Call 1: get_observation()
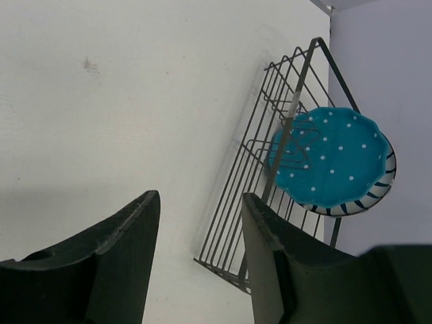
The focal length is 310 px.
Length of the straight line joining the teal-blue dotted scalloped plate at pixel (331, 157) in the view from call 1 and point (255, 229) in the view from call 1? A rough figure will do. 19 inches
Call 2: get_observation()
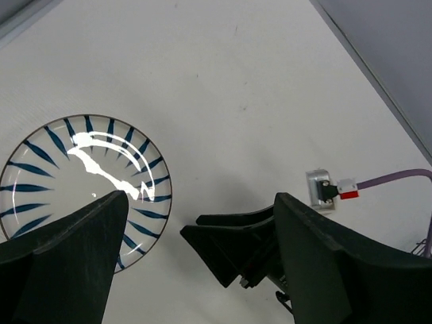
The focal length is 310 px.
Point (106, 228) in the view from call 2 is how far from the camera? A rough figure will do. 5 inches
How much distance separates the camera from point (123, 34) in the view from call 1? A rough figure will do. 14 inches
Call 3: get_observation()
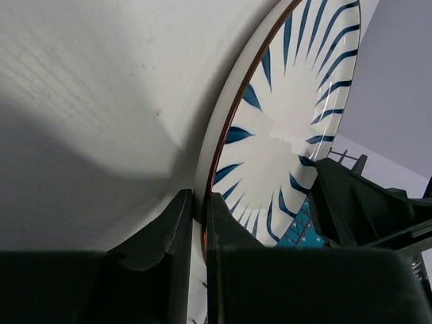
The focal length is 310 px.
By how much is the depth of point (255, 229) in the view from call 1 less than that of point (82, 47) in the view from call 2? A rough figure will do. 12 inches
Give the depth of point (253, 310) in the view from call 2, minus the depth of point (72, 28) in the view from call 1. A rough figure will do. 7 inches
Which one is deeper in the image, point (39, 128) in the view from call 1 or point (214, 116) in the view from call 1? point (214, 116) in the view from call 1
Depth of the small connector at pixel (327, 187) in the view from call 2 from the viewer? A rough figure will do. 13 inches
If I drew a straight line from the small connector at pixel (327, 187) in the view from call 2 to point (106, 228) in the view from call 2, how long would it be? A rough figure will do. 10 inches
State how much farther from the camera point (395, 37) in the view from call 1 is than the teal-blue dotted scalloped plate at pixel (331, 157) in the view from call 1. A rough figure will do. 8 inches
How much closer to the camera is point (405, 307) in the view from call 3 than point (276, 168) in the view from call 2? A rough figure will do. 20 inches
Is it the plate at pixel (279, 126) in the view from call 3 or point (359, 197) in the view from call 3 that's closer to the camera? the plate at pixel (279, 126) in the view from call 3
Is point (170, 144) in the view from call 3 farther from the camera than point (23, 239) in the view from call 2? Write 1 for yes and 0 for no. 1
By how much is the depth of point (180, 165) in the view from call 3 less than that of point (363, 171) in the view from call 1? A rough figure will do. 15 inches
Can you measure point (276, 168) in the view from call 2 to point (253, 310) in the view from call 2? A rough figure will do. 9 inches
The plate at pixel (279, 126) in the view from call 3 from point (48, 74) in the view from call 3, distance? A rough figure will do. 6 inches
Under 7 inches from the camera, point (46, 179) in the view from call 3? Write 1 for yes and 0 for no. 1
